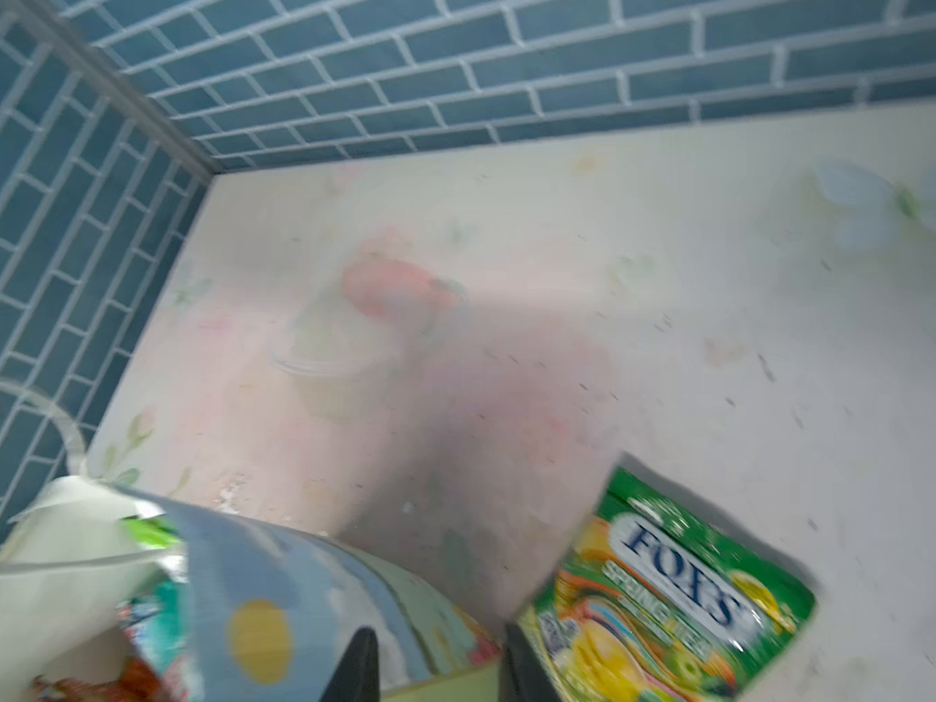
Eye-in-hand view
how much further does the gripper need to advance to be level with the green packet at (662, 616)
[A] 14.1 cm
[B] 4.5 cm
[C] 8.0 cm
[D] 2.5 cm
A
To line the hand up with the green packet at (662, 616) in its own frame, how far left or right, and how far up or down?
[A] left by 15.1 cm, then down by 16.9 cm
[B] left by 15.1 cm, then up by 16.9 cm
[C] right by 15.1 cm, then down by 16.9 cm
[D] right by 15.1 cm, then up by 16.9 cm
C
